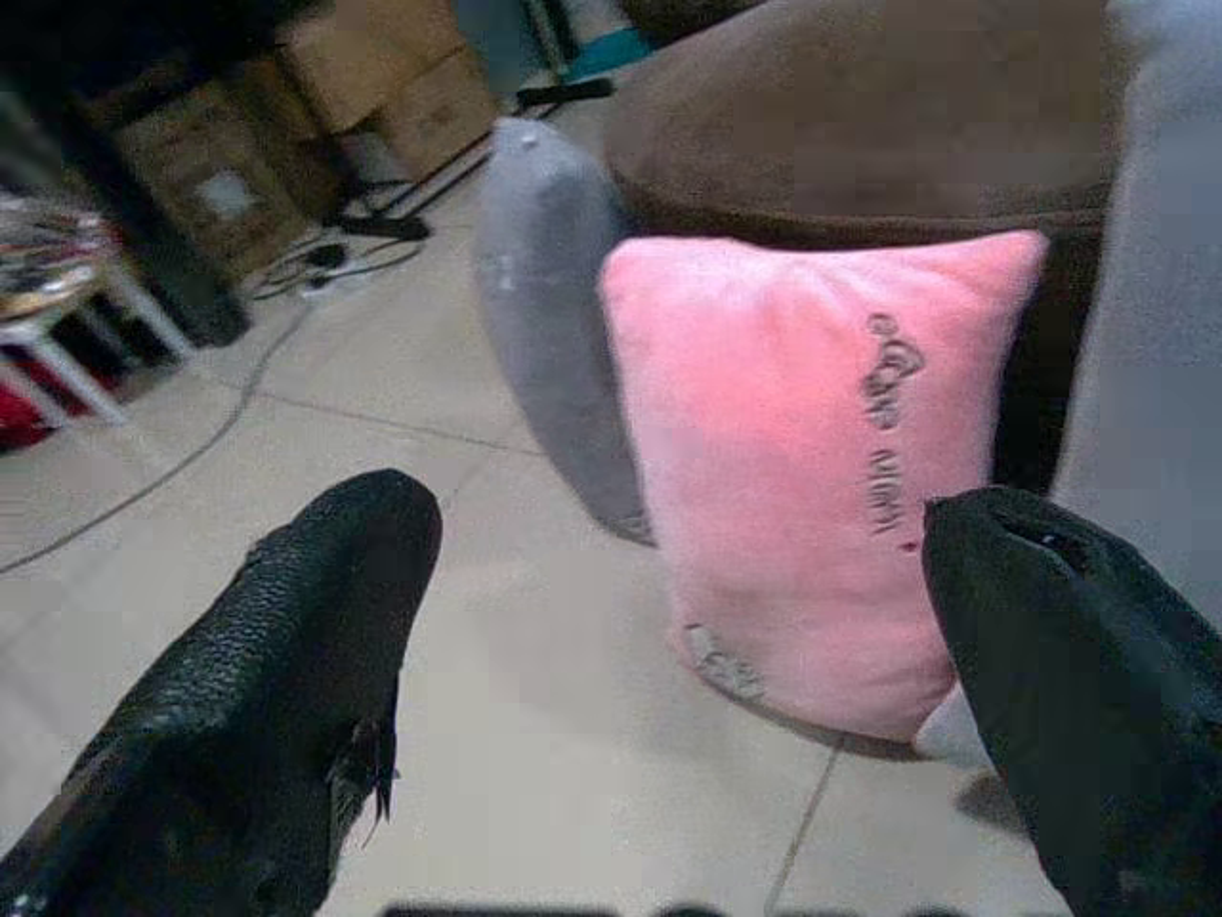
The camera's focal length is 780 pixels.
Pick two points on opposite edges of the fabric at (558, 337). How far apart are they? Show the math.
Real span ≈ 34.4 cm
Edges: (545, 124), (567, 482)
Span in pixels = √((567 - 545)² + (482 - 124)²) = 359 px
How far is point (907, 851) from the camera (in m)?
0.551
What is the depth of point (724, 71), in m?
0.571
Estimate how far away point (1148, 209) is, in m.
0.322
